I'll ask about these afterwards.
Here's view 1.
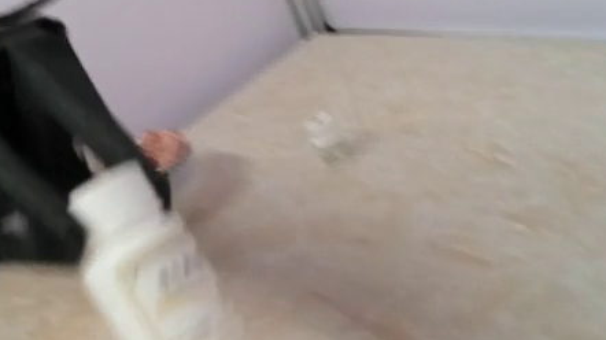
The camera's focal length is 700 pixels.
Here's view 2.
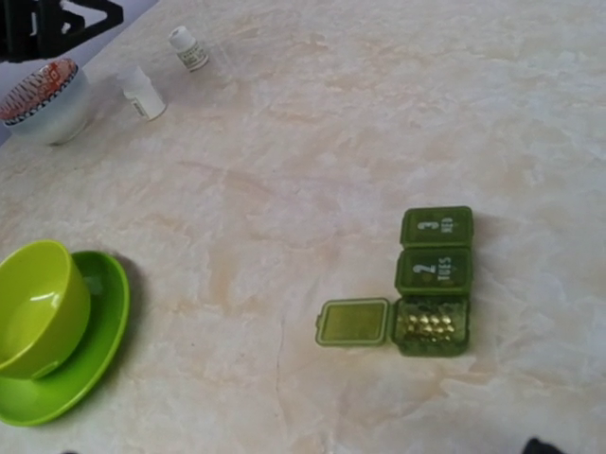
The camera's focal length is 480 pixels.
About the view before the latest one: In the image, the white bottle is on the left.
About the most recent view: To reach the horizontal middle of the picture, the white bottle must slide right.
